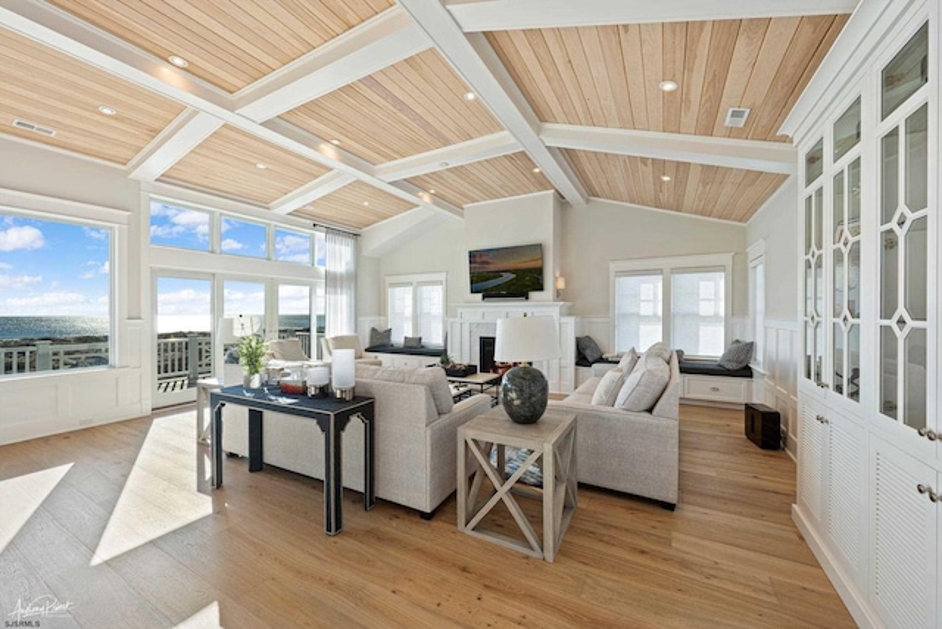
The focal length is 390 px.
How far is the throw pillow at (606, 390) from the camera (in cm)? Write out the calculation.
Edges: (616, 369), (600, 405)
Real span ≈ 31.6 cm
Span in pixels = √((616 - 600)² + (405 - 369)²) = 39 px
Depth = focal length · real span / span in pixels = 390 · 31.6 / 39 = 316.0 cm
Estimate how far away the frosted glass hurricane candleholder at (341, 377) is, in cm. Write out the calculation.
Edges: (343, 348), (343, 399)
Real span ≈ 33.3 cm
Span in pixels = 399 - 348 = 51 px
Depth = focal length · real span / span in pixels = 390 · 33.3 / 51 = 254.6 cm
